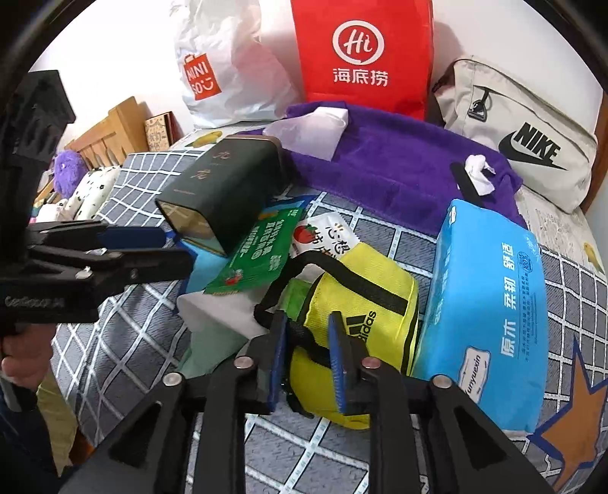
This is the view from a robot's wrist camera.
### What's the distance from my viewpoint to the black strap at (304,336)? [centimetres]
~11.0cm

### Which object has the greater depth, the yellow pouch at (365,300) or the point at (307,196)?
the point at (307,196)

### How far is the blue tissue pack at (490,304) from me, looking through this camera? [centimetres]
~9.7cm

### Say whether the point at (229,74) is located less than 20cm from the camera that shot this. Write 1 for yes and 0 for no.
0

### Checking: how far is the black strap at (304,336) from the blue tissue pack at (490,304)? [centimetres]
~10.2cm

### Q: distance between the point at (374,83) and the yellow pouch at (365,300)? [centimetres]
~36.4cm

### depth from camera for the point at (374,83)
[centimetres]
~29.5cm

